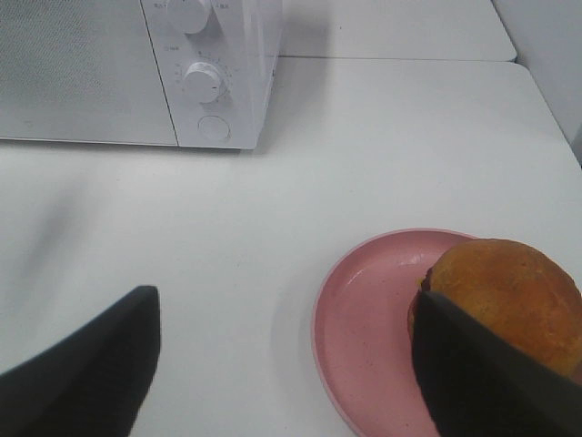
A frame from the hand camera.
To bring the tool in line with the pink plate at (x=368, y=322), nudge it right.
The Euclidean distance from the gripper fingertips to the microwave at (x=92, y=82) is forty-four centimetres.
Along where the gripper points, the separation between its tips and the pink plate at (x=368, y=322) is twenty-one centimetres.
